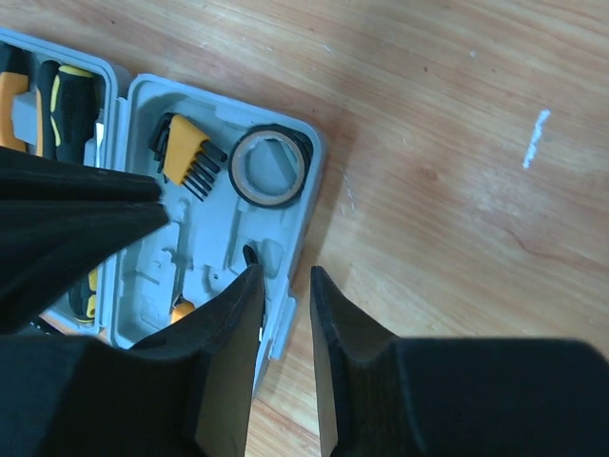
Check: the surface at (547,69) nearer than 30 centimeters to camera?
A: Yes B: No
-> A: Yes
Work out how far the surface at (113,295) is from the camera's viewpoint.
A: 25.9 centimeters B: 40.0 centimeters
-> A: 25.9 centimeters
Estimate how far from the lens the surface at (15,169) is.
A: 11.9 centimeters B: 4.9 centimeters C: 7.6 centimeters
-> A: 11.9 centimeters
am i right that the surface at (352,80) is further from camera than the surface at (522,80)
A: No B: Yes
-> B: Yes
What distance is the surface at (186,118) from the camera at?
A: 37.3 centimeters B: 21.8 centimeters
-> B: 21.8 centimeters
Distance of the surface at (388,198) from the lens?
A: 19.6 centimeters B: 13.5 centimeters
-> A: 19.6 centimeters
